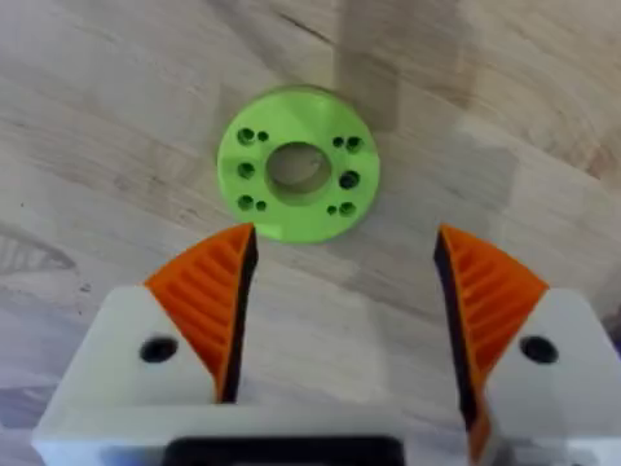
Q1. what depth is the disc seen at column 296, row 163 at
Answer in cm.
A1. 27.3

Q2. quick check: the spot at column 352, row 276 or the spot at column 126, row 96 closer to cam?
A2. spot at column 126, row 96

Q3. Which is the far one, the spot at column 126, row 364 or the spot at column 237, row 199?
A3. spot at column 237, row 199

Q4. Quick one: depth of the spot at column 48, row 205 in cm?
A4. 29.4

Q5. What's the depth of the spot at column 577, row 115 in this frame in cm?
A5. 26.3

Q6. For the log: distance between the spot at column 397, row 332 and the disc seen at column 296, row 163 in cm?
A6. 14.5

